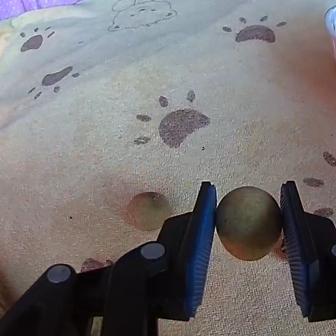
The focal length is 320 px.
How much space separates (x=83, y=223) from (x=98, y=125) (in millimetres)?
97

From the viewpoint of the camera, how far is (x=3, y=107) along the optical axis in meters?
0.346

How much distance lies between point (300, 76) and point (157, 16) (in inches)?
9.08

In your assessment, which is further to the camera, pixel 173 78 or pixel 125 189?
pixel 173 78

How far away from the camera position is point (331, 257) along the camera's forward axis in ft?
0.250

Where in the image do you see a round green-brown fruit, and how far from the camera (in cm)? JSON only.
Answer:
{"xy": [250, 223], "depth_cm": 11.3}

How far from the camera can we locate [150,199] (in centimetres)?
20.9

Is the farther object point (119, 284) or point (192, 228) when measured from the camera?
point (192, 228)

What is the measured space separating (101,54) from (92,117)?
0.108 meters

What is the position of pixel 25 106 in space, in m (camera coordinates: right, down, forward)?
(-0.166, -0.061, 0.331)

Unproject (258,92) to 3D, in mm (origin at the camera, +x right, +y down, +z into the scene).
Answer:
(82, -69, 273)

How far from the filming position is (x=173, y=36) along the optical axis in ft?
1.159

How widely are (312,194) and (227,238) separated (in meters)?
0.118

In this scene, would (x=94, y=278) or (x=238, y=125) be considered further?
(x=238, y=125)

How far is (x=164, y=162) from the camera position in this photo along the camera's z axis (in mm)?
253

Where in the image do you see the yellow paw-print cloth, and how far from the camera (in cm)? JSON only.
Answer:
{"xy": [148, 89], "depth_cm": 30.4}

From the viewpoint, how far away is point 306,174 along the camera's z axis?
216 millimetres

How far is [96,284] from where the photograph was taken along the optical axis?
84mm

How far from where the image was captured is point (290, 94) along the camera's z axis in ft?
0.863
